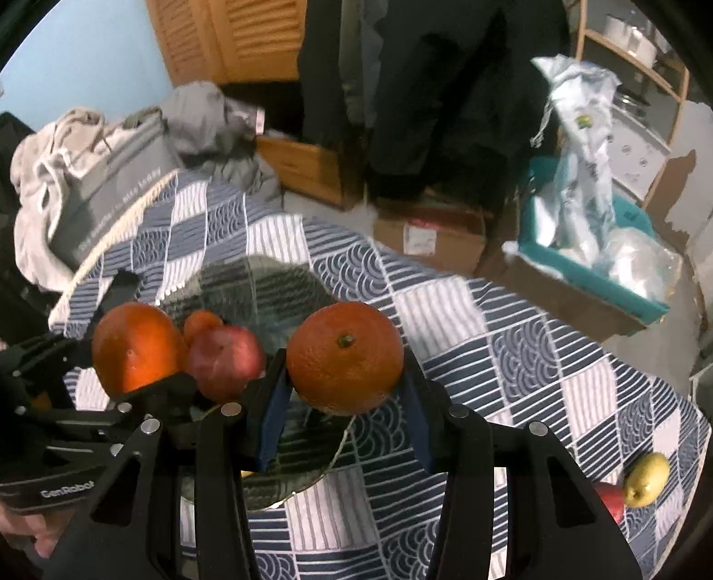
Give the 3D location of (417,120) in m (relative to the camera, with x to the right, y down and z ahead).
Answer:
(0.102, -0.274, 0.388)

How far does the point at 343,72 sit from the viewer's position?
1.282 feet

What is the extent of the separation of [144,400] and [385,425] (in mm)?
180

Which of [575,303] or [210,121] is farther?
[210,121]

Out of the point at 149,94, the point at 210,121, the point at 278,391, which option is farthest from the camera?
the point at 149,94

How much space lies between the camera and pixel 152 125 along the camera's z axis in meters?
0.36

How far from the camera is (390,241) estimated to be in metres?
0.64

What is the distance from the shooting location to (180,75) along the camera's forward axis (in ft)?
2.10

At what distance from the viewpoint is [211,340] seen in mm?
219

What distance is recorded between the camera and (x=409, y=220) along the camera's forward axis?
66.9 centimetres

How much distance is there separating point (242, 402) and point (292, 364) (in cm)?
2.5

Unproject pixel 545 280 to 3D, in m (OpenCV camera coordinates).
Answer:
(0.303, -0.015, 0.373)

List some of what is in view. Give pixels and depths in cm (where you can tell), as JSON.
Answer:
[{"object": "green-yellow pear", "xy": [648, 479]}, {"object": "red apple", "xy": [225, 361], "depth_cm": 20.4}, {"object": "red fruit", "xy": [612, 495]}]

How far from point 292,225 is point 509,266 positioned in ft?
1.11

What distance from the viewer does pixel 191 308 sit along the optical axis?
0.976ft

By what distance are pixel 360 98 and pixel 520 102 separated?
11.09 inches

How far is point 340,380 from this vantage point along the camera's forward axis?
92 millimetres

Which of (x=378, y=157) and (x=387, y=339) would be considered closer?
(x=387, y=339)
